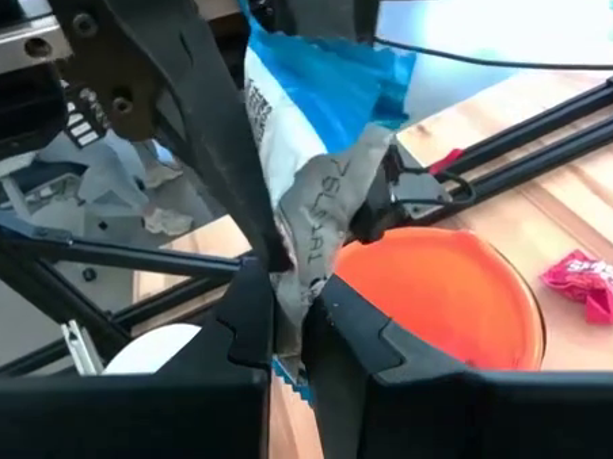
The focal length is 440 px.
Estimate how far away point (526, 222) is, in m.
0.468
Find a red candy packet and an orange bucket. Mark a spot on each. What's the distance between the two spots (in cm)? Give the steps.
Red candy packet: at (582, 276), depth ≈ 38.1 cm
Orange bucket: at (431, 275), depth ≈ 36.1 cm
Gap in the image plane ≈ 14.1 cm
Depth gap = 38.1 - 36.1 = 2.0 cm
Straight-line distance = √(gap in the image plane² + depth gap²) = √(14.1² + 2.0²) = 14.2 cm
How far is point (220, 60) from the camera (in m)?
0.086
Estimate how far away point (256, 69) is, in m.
0.072
